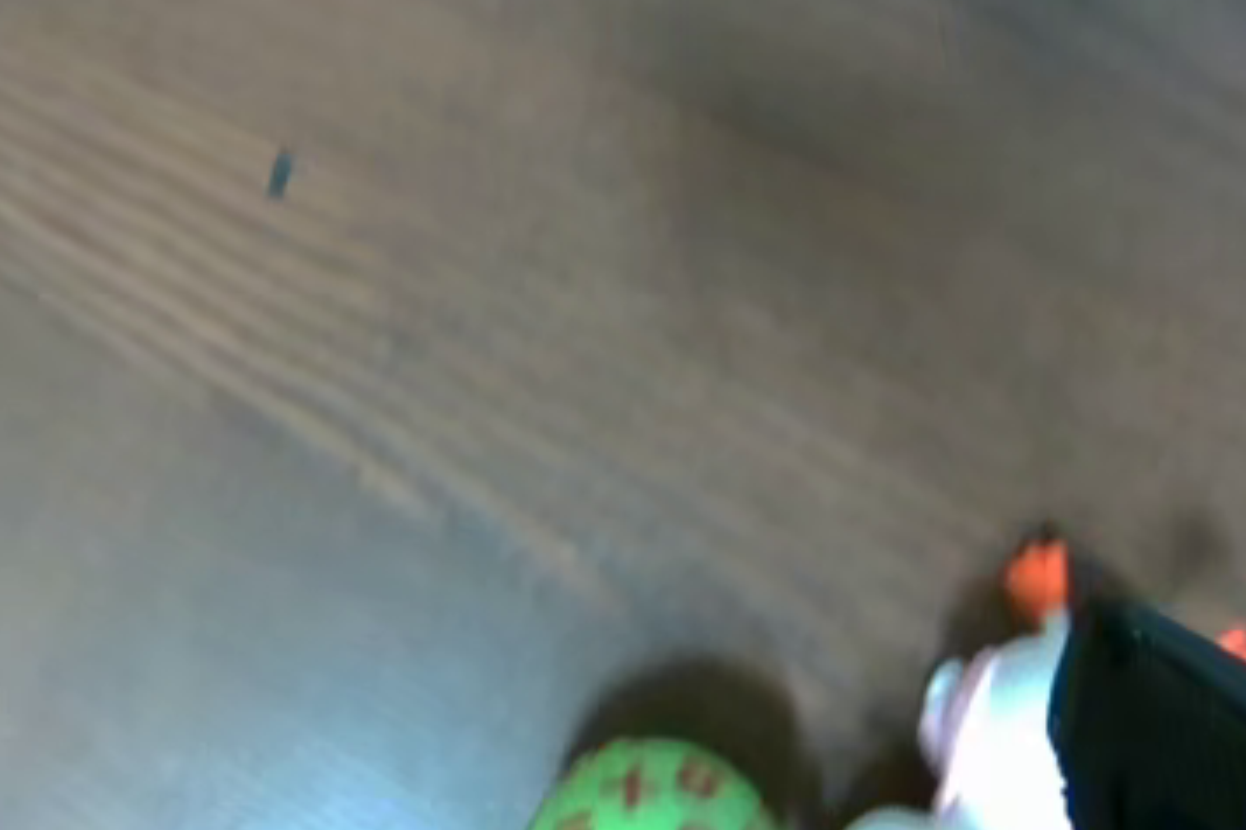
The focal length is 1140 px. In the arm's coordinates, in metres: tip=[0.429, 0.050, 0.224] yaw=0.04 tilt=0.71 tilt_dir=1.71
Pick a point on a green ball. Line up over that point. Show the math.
Green ball: at (652, 814)
Where the gripper would land: (559, 582)
Error right in the image ≈ 0.022 m
Error up in the image ≈ -0.049 m
Image right, in the arm's axes = (cos(yaw), sin(yaw)) = (cos(0.04), sin(0.04)) = (0.999, 0.040)
Image up, in the arm's axes = (-sin(yaw), cos(yaw)) = (-0.040, 0.999)
Move = error right × image right + error up × image up = 0.022 × (0.999, 0.040) + (-0.049) × (-0.040, 0.999) = (0.024, -0.048) m
Goal = tip + move = (0.429, 0.050) + (0.024, -0.048) = (0.453, 0.002) m
Length of the move = √(0.024² + (-0.048)²) = 0.054 m
Lined up before moving (within 0.02 m)? 0.054 ≥ 0.02, so no
